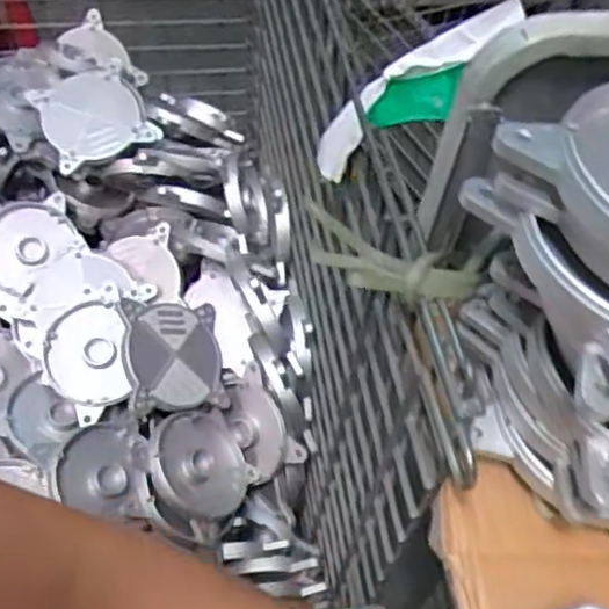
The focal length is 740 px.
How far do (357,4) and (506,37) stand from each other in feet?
4.00

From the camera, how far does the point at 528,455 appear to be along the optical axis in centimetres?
46.2

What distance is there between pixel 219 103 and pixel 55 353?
62.7 cm

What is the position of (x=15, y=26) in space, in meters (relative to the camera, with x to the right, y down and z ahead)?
(-0.460, -0.444, 1.145)

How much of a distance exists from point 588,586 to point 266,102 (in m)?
0.94

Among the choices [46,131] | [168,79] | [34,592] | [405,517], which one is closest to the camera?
[34,592]

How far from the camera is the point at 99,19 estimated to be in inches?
45.72

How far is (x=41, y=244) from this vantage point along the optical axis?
1.02 meters

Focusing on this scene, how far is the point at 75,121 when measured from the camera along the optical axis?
102.0 centimetres

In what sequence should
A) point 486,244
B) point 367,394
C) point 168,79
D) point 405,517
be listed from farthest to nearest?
1. point 168,79
2. point 367,394
3. point 405,517
4. point 486,244

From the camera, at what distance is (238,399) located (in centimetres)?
98.1

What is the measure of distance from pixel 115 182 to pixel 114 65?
0.554ft

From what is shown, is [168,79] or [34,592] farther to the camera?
[168,79]

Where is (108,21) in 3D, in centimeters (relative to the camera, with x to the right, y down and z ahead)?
(-32.0, -46.2, 117.9)

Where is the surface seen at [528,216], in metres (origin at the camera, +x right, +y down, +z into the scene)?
(0.114, -0.045, 0.379)

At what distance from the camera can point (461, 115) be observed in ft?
1.49

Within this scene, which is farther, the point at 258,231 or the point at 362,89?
the point at 258,231

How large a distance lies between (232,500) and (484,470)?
503mm

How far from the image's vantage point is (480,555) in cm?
46.0

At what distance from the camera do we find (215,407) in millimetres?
963

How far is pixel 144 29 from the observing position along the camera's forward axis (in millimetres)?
1198

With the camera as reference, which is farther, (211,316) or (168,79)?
(168,79)

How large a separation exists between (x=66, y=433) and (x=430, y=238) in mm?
573
